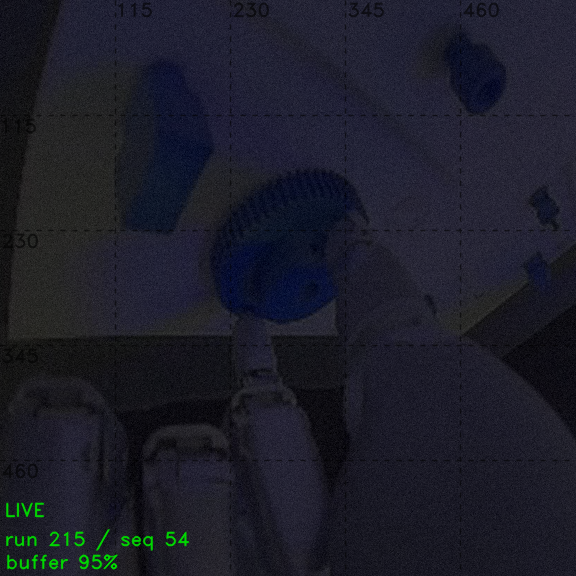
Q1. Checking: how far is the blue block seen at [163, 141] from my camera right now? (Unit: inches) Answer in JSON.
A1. {"answer_in": 2.7}

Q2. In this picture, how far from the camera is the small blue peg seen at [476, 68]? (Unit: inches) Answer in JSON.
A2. {"answer_in": 3.2}

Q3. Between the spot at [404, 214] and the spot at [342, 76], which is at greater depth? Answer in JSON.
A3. {"answer": "spot at [404, 214]"}

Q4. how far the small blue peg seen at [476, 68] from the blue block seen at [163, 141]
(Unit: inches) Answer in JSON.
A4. {"answer_in": 2.8}

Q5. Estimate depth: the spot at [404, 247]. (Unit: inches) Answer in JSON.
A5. {"answer_in": 7.5}

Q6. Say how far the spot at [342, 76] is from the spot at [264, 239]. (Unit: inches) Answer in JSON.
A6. {"answer_in": 1.9}

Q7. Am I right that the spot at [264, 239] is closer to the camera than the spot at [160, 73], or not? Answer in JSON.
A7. {"answer": false}

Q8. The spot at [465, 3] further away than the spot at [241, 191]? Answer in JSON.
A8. {"answer": false}

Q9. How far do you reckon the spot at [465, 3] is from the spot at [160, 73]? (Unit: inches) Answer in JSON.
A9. {"answer_in": 2.8}

